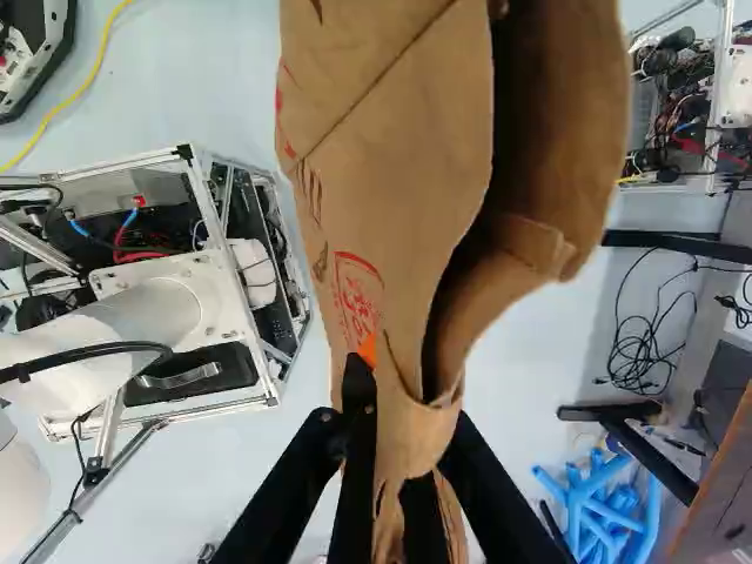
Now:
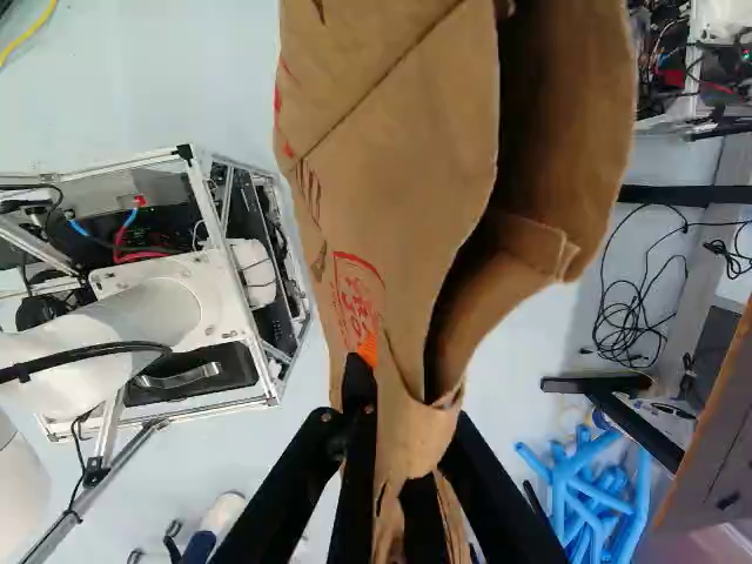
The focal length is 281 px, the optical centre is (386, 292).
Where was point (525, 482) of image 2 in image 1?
[541, 501]
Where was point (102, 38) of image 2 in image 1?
[149, 105]
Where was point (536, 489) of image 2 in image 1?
[551, 508]
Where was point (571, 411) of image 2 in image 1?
[586, 437]
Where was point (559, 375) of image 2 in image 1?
[576, 403]
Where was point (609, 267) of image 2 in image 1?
[623, 303]
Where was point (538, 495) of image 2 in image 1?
[553, 513]
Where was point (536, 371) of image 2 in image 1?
[553, 400]
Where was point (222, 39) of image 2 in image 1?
[265, 108]
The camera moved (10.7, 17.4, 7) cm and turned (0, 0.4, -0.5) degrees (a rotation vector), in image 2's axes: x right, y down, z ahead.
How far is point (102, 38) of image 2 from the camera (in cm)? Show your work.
Match in image 1: (149, 105)
Lens distortion: too large to triangulate
Estimated depth ≈ 81.1 cm
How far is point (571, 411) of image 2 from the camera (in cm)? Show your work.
Match in image 1: (586, 437)
Lens distortion: small
With the camera's turn undone = (586, 437) rotated by (0, -0.4, 0.5) degrees = (582, 438)
Disparity in y = 438 - 411 = 27 px
Pixels from centre = 438 - 292 = 146 px
Depth = (focal length * move down - pixels from centre * move ahead) / disparity = (281 * 17.4 - 146 * 7) / 27 = (4889.4 - 1022) / 27 = 3867.4 / 27 = 143.2 cm
